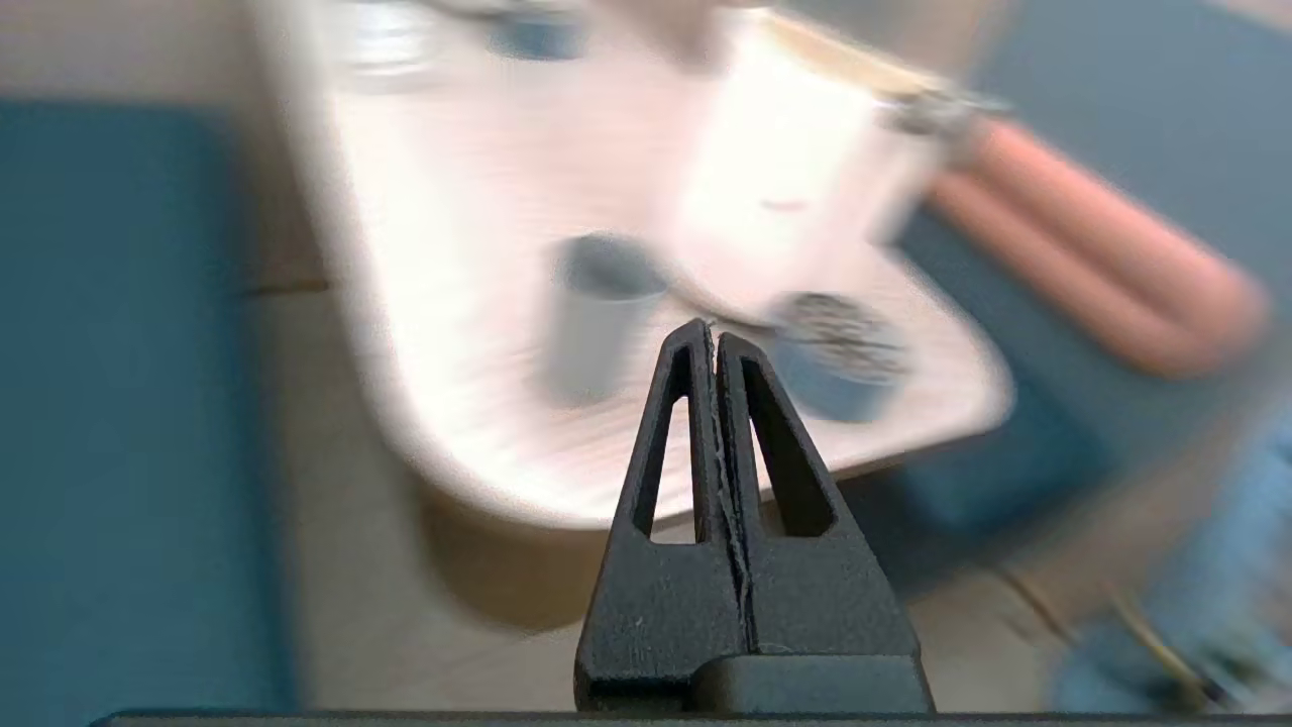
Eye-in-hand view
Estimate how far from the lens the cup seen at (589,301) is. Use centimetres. Roughly 44.5 centimetres.
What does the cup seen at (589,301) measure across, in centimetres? Roughly 6.5 centimetres.
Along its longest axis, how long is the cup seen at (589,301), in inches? Roughly 5.0 inches.
